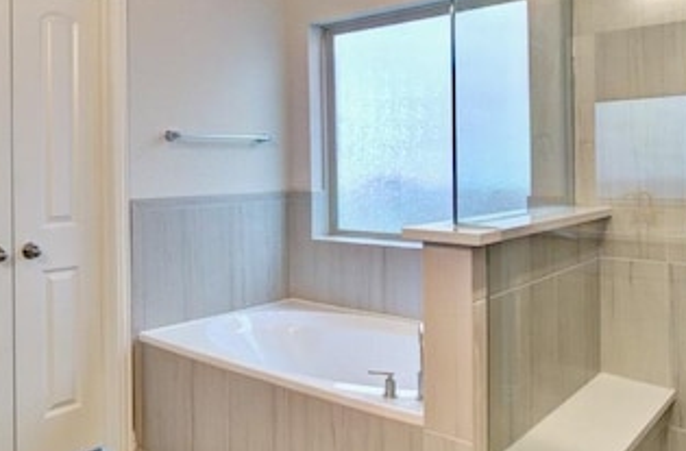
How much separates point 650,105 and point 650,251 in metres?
0.51

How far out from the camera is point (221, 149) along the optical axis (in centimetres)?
294

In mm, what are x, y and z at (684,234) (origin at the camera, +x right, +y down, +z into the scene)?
(1132, 16, 2256)

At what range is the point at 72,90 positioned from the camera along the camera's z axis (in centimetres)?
234

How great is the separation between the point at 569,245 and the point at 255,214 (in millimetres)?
1561

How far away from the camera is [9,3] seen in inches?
82.8

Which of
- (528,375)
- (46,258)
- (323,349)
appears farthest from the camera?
(323,349)

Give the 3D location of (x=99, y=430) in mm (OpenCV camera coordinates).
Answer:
(-1042, 861, 2576)

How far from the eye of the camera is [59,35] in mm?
2278

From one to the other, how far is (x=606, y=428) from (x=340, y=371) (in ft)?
3.87

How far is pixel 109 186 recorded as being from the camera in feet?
8.11

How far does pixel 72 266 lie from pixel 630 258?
211cm

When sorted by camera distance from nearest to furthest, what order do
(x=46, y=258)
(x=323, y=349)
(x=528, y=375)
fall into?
1. (x=528, y=375)
2. (x=46, y=258)
3. (x=323, y=349)

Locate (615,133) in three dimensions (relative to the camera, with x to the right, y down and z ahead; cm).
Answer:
(97, -34, 236)

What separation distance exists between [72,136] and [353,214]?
1.53 meters

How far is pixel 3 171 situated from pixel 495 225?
68.2 inches

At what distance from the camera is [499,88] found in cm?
212

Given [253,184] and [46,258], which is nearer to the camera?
[46,258]

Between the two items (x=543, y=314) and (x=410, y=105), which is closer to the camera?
(x=543, y=314)

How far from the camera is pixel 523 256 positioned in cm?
187

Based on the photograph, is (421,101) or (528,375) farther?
(421,101)

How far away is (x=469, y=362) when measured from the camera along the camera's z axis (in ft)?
5.43

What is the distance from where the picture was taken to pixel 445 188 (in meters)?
2.97
